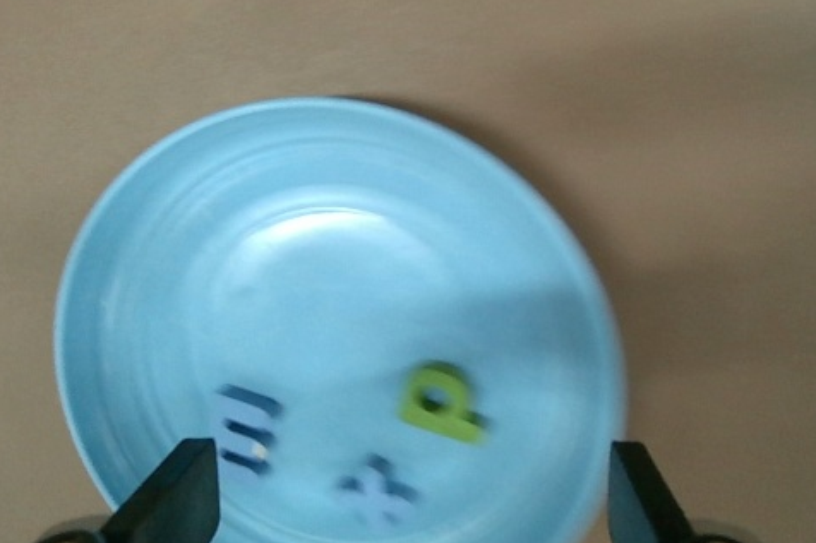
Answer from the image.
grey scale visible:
no
